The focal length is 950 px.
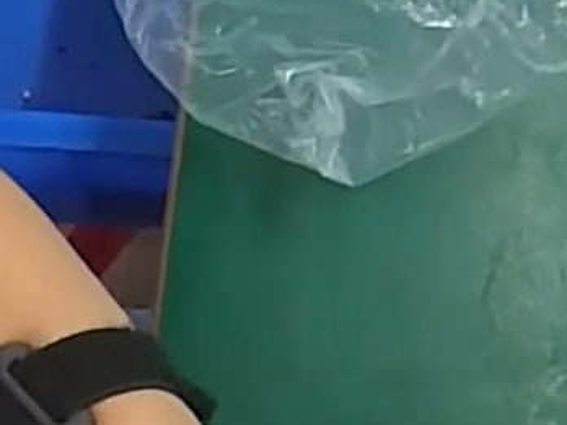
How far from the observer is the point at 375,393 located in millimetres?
313

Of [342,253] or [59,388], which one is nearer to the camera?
[59,388]

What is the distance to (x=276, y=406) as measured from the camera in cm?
31.4

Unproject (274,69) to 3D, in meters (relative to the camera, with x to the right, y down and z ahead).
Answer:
(-0.003, -0.045, 0.299)

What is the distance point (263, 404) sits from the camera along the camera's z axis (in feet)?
1.03

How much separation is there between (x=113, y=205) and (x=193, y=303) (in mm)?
145

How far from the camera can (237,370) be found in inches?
12.40

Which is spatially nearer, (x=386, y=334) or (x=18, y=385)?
(x=18, y=385)

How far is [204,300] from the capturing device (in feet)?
1.04

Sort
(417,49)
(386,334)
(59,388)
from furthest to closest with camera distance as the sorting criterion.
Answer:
(386,334), (417,49), (59,388)

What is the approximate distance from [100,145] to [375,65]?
19.2 cm

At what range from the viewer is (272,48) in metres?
0.30

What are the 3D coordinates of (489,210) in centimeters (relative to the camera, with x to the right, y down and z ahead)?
(6.9, -0.1, 32.4)

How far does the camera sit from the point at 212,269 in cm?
32.1

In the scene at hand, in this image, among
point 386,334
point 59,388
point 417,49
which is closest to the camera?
point 59,388

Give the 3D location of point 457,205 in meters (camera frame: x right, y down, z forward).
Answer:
(0.058, -0.002, 0.323)

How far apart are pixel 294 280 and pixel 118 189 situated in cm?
15.8

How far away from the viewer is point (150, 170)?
0.45 metres

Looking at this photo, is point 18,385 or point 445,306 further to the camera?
point 445,306

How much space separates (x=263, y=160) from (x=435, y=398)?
0.10m

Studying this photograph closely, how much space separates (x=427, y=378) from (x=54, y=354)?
0.13m

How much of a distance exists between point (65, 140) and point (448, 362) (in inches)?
8.69

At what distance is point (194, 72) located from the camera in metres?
0.33
